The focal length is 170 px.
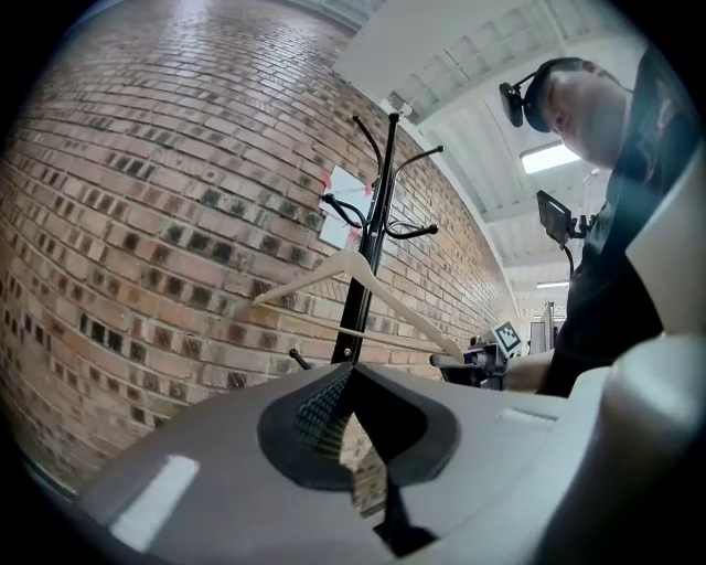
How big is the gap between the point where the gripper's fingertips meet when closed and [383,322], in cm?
52.0

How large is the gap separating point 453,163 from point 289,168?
1829 mm

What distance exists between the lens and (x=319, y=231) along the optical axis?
49.2 cm

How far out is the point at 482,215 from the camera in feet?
5.977

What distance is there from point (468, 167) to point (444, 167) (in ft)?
1.707

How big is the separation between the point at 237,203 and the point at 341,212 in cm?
28.9

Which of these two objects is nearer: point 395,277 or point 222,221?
point 222,221

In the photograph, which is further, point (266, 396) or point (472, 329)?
point (472, 329)

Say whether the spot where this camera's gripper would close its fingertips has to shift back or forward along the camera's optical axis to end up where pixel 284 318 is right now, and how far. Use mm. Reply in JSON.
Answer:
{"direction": "forward", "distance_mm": 306}

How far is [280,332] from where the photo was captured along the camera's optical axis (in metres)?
0.408

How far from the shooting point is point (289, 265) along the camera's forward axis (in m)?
0.436

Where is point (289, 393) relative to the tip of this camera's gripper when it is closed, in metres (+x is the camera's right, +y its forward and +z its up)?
(-0.037, -0.043, 0.001)

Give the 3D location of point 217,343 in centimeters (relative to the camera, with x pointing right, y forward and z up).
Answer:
(-31.8, 31.9, -14.5)

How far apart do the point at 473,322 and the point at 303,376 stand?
1558 mm

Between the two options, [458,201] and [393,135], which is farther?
[458,201]

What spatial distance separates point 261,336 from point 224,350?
0.325 feet

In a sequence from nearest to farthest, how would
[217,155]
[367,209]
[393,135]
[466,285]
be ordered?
[393,135] < [217,155] < [367,209] < [466,285]

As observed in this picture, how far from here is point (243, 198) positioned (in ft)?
1.218

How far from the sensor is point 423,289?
777mm

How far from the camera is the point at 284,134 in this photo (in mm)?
437

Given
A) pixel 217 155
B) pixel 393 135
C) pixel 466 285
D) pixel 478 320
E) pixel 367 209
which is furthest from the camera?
pixel 478 320

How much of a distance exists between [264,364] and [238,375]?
71 mm

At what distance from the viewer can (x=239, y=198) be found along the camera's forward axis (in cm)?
36.6

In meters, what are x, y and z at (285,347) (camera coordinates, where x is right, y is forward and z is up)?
(-0.178, 0.410, -0.171)

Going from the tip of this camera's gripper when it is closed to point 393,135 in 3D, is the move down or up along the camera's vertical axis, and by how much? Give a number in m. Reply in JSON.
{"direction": "up", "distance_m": 0.329}

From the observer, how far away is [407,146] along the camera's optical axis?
87.5cm

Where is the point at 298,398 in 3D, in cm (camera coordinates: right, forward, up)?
(-2.4, 6.3, -5.2)
